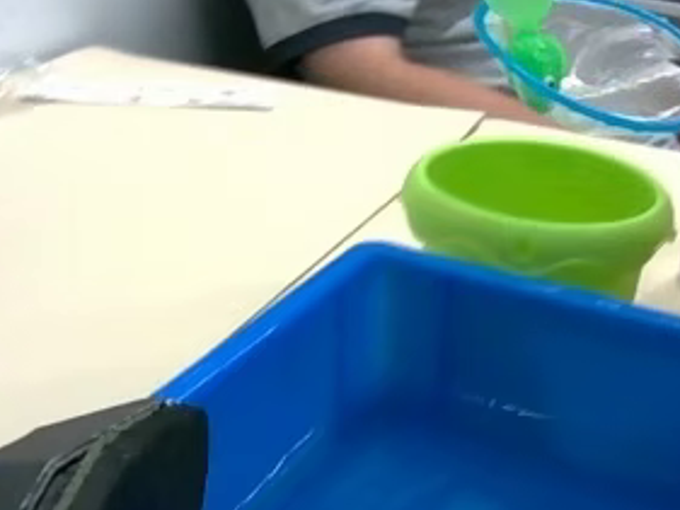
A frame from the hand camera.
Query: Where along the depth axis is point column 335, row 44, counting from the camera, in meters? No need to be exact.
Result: roughly 0.98 m
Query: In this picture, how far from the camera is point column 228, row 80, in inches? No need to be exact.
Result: roughly 35 in
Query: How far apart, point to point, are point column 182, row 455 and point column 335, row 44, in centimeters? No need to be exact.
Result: roughly 92 cm
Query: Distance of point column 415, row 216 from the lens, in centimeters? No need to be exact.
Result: roughly 40 cm
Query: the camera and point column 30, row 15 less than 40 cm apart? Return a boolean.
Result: false
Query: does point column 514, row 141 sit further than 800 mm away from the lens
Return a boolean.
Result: false
